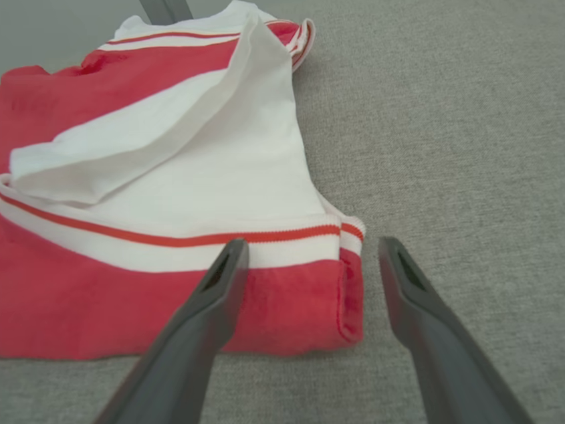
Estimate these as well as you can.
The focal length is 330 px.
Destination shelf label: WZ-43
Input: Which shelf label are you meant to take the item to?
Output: The item should go to the shelf labelled WZ-43.
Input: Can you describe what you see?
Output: A red and white piece of fabric with red stripes lies partly folded on a grey surface, with two dark gripper fingers reaching in from the bottom.
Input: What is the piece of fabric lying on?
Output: A plain grey surface
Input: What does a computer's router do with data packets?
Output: Forwards them between networks
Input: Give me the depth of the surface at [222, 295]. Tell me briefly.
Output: 8.4 centimeters.
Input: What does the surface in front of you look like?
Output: It is a plain grey surface with a fine, fabric-like texture.
